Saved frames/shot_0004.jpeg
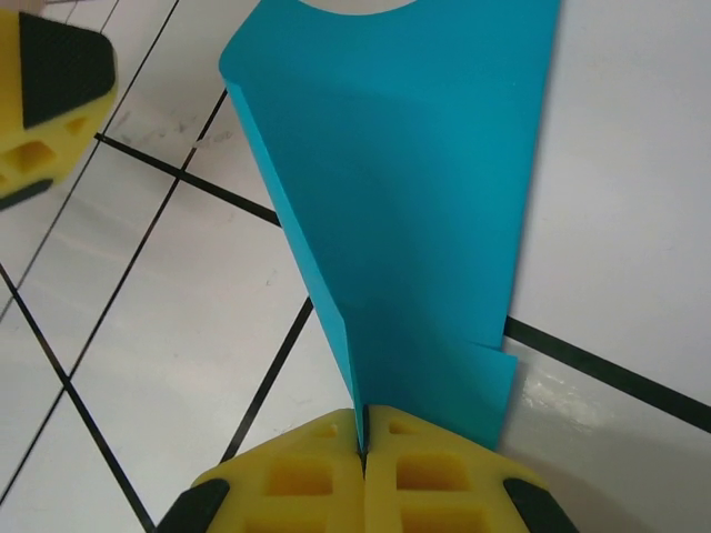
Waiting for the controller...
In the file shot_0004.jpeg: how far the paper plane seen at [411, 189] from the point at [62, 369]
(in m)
0.174 m
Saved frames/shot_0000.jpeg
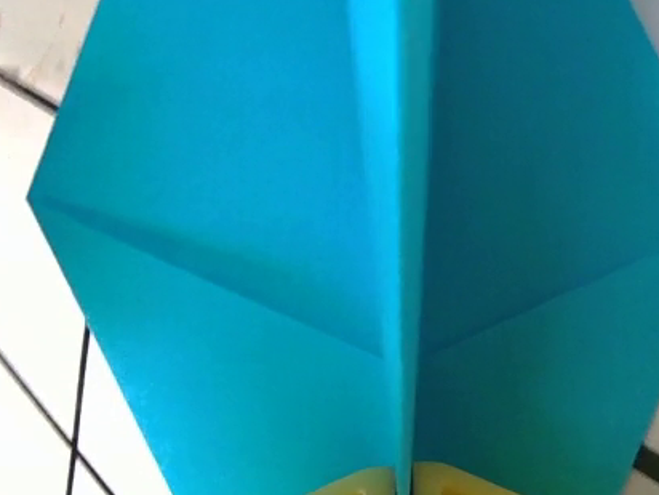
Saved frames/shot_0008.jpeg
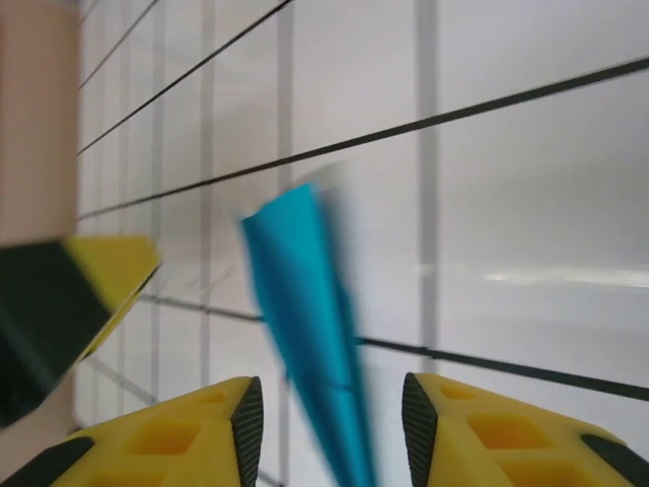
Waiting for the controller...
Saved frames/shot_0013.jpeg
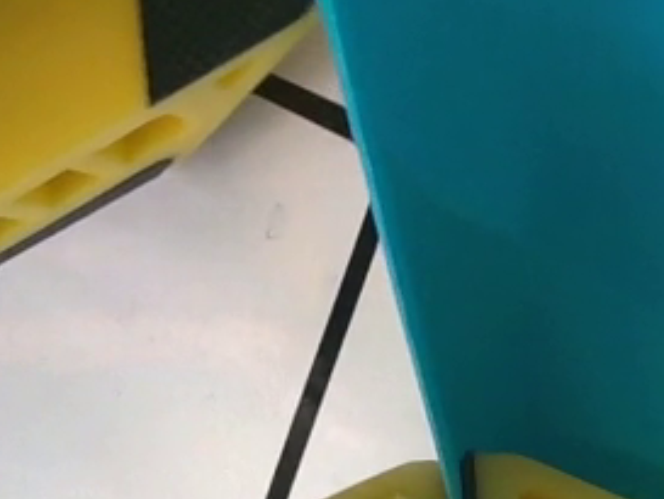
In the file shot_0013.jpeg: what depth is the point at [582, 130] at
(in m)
0.084 m
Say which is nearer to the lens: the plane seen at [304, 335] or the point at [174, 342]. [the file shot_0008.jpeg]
the plane seen at [304, 335]
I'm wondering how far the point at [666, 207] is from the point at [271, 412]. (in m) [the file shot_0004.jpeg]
0.104 m
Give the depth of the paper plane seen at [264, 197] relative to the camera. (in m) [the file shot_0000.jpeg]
0.106 m
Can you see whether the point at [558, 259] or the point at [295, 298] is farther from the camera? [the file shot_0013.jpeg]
the point at [295, 298]
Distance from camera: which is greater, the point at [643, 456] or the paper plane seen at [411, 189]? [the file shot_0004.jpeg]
the paper plane seen at [411, 189]
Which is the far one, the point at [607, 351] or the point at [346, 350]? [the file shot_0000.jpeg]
the point at [346, 350]
